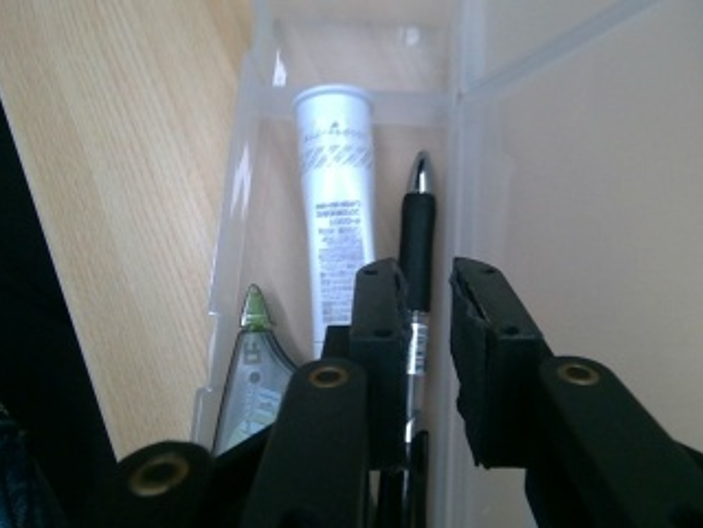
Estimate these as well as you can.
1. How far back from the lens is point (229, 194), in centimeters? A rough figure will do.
Around 17 cm.
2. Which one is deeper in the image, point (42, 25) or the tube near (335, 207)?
Point (42, 25), by depth.
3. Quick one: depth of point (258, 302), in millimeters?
About 154 mm from the camera.
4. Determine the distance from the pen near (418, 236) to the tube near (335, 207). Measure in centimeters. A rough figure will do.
About 3 cm.
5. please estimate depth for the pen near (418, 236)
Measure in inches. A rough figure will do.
About 6 in.
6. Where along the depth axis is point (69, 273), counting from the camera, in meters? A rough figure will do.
0.17 m.
